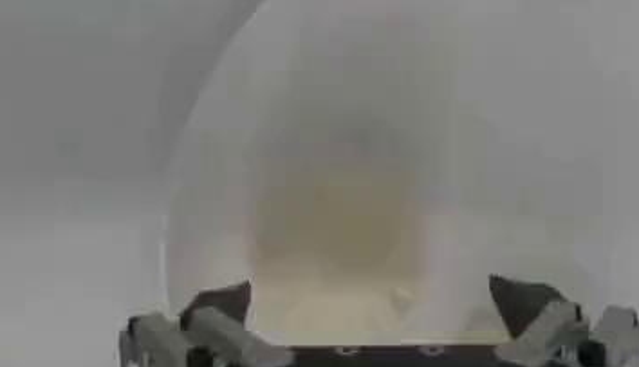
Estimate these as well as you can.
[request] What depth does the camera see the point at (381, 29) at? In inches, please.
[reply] 10.2 inches
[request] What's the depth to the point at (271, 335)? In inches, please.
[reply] 10.7 inches
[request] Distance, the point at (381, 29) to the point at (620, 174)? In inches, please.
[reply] 5.6 inches
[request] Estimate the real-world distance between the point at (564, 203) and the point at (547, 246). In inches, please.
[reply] 0.9 inches
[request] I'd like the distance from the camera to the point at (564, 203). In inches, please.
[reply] 11.3 inches
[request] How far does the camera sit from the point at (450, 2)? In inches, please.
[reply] 10.2 inches
